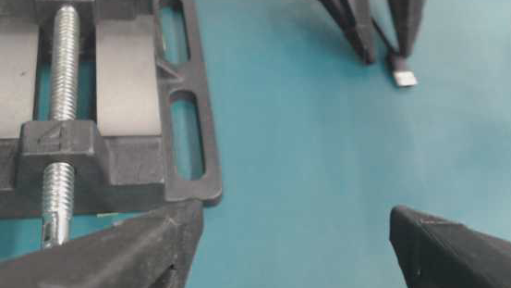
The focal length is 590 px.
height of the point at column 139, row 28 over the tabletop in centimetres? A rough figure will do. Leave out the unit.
3
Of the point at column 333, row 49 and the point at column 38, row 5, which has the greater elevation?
point at column 38, row 5
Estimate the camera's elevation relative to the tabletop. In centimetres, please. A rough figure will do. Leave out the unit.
30
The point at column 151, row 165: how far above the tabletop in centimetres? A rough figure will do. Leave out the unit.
3
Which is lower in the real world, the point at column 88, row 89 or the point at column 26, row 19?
point at column 88, row 89
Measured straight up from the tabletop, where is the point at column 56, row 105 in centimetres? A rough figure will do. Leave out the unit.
5
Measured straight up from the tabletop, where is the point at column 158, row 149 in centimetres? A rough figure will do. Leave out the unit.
3
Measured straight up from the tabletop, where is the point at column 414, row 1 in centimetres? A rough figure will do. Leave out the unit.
6
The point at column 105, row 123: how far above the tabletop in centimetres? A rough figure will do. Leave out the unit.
3
